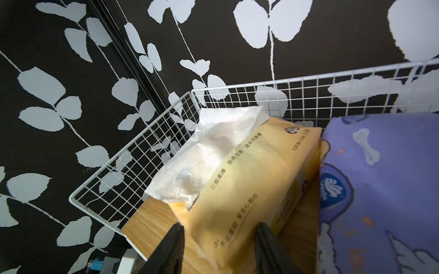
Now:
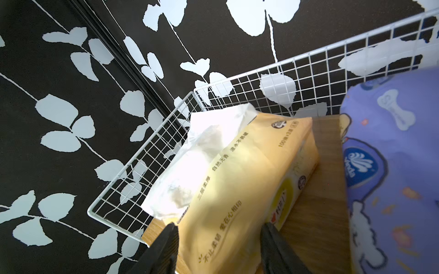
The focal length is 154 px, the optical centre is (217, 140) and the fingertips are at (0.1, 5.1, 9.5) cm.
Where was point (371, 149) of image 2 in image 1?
[343, 177]
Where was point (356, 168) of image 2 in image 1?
[329, 192]
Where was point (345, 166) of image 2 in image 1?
[320, 189]
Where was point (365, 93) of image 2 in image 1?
[344, 126]
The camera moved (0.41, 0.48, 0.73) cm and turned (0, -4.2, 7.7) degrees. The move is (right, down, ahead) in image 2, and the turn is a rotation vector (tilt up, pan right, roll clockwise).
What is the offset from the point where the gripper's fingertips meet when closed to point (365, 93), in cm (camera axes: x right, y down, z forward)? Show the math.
In image 1: (344, 126)
Lens distortion: small, but non-square pixels can throw off triangulation
Estimated depth ≈ 10.0 cm
Right of the camera ≈ 9.6 cm
Down from the camera ≈ -2.9 cm
Offset = (right, down, depth) - fingertips = (9.6, -2.9, 10.0) - (0.1, 5.1, 9.5) = (9.5, -8.0, 0.5) cm
If I closed now, would that point be between the fingertips? no
